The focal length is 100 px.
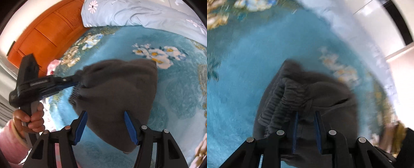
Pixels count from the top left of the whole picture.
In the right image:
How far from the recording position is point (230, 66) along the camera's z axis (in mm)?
155

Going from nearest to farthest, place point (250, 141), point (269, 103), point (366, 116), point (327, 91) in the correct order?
point (250, 141) → point (269, 103) → point (327, 91) → point (366, 116)

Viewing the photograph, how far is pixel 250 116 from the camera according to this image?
14.8 cm

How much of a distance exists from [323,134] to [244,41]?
25.5 cm

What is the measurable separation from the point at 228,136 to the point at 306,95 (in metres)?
0.16

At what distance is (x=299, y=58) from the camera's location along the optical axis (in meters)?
0.27

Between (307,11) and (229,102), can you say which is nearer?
(229,102)

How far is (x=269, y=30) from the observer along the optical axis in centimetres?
24.3

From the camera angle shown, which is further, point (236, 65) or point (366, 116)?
point (366, 116)

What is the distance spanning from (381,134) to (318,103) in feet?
1.85

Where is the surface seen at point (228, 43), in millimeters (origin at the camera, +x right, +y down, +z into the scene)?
(-196, -104, 164)

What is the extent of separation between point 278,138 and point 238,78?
0.16 metres

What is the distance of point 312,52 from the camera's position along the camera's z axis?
30.7cm

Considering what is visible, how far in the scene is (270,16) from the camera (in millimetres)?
266

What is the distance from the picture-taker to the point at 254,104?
16.0 centimetres

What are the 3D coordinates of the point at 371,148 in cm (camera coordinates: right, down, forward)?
(5.0, 5.0, 5.5)

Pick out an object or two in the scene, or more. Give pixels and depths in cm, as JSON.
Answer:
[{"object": "gathered elastic waistband", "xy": [313, 94], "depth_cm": 14.4}, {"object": "teal flowered blanket", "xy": [233, 74], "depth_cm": 15.5}]

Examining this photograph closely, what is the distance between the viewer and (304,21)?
356mm
